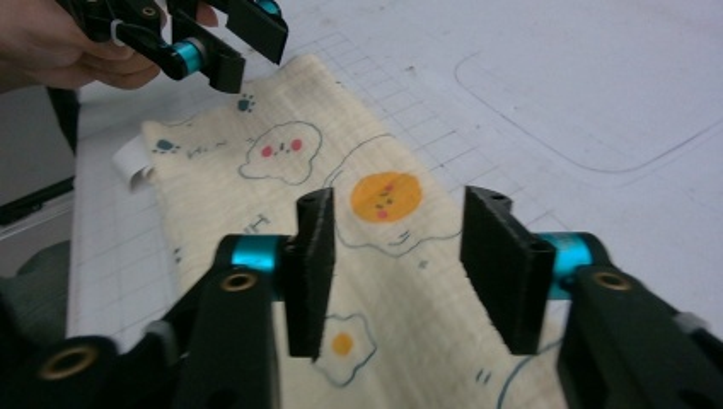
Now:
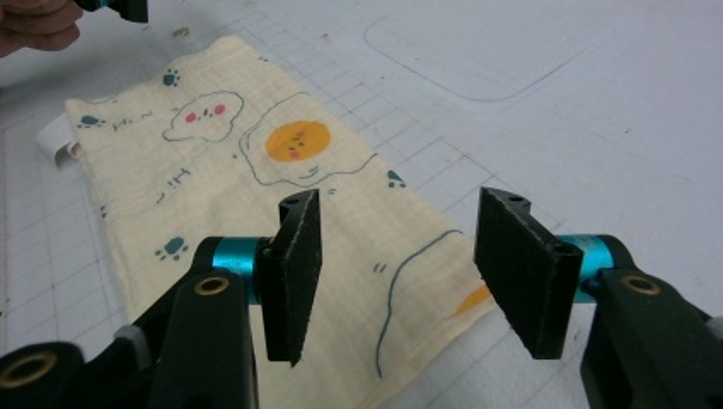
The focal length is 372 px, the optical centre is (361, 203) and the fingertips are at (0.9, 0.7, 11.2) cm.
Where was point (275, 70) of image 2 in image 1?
[356, 104]
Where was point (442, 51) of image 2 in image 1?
[546, 102]
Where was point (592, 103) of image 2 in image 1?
out of view
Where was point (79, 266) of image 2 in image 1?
[147, 311]
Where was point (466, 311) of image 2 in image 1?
out of view
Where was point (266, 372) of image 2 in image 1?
out of view
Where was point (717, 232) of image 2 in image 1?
out of view
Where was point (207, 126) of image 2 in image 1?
[284, 165]
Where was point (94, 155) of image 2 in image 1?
[169, 186]
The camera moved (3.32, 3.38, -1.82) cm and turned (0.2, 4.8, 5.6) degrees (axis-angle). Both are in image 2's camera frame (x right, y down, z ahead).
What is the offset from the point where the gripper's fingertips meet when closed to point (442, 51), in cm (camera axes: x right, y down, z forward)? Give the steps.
Same point in image 1: (546, 102)
Lens distortion: small
Corrected for the turn = (546, 102) rotated by (-0.2, -4.8, -5.6) degrees = (498, 92)
Shift in x = 498 - 442 = 56 px
Pixels from centre = 498 - 361 = 137 px
Depth = (focal length × move right - pixels from centre × move ahead) / shift = (372 × 3.32 - 137 × (-1.82)) / 56 = (1235.04 - (-249.34)) / 56 = 1484.38 / 56 = 26.5 cm
Right of the camera = (x - centre x) × depth / focal length = (442 - 361) × 26.5 / 372 = 5.8 cm
Down from the camera = (y - centre y) × depth / focal length = (51 - 203) × 26.5 / 372 = -10.8 cm
From the fingertips = (right, down, depth) - fingertips = (5.8, -10.8, 26.5) - (0.9, 0.7, 11.2) = (4.9, -11.5, 15.3) cm
Between the fingers? no
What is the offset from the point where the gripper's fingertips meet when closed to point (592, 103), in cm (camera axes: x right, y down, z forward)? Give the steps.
Same point in image 1: out of view, so can't triangulate
Estimated depth ≈ 20.7 cm
Right of the camera ≈ 13.0 cm
Down from the camera ≈ -5.7 cm
From the fingertips = (right, down, depth) - fingertips = (13.0, -5.7, 20.7) - (0.9, 0.7, 11.2) = (12.1, -6.4, 9.5) cm
Between the fingers? no
